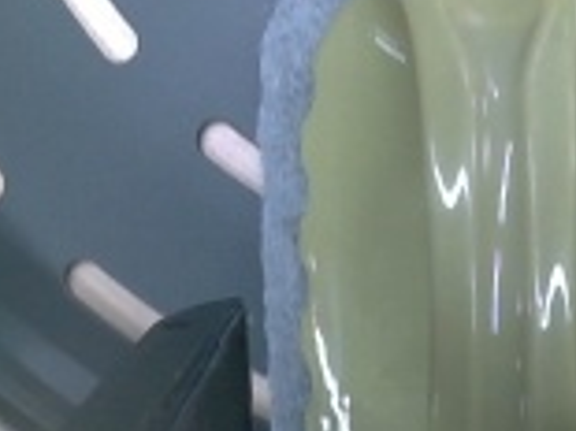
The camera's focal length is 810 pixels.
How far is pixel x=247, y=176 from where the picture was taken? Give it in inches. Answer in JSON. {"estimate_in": 6.9}
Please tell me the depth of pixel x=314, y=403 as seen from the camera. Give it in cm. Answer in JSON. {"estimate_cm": 13.9}
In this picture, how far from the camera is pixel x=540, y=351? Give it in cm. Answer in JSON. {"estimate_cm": 12.6}
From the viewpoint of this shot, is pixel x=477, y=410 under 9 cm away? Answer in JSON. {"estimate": false}
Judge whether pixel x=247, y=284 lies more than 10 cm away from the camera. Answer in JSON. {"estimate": true}
